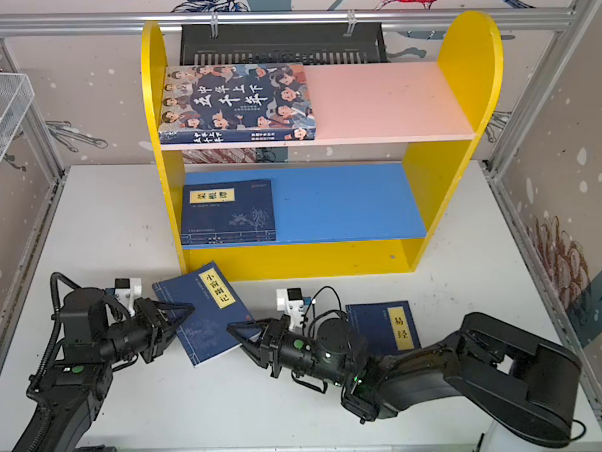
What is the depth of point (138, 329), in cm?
72.8
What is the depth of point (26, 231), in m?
1.151
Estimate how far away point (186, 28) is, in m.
0.922
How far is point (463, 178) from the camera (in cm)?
79.0
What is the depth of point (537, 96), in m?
1.078
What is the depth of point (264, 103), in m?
0.723
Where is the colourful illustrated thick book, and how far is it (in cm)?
(203, 103), 72.3 cm
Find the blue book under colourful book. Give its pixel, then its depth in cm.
(221, 212), 92.8 cm
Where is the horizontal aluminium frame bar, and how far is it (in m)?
(509, 17), 0.937 m
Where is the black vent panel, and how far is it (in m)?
(233, 44), 0.955 m
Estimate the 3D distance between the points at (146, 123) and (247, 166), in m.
0.602
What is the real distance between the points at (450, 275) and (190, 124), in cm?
68.9
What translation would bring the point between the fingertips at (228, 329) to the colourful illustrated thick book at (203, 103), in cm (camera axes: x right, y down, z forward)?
-3.5, -37.0, -5.8
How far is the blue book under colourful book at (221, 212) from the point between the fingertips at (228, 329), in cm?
24.6
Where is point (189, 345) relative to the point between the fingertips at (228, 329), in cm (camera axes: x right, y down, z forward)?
-6.2, 1.8, -2.8
